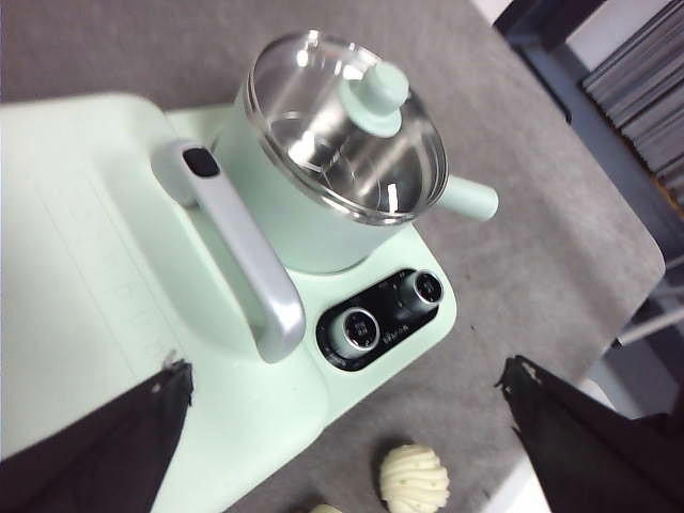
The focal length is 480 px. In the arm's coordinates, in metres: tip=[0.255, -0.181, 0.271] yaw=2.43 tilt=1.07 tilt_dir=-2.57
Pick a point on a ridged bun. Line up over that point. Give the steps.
Ridged bun: at (416, 477)
Where the gripper would land: (203, 493)
Gap right in the image ≈ 0.168 m
Gap up in the image ≈ 0.035 m
Image right, in the arm's axes = (cos(yaw), sin(yaw)) = (cos(2.43), sin(2.43)) = (-0.757, 0.653)
Image up, in the arm's axes = (-sin(yaw), cos(yaw)) = (-0.653, -0.757)
Move = gap right × image right + gap up × image up = 0.168 × (-0.757, 0.653) + 0.035 × (-0.653, -0.757) = (-0.150, 0.083) m
Target = tip + move = (0.255, -0.181) + (-0.150, 0.083) = (0.105, -0.098) m
Length of the move = √((-0.150)² + 0.083²) = 0.171 m
Lined up before moving (within 0.02 m)? 0.171 ≥ 0.02, so no
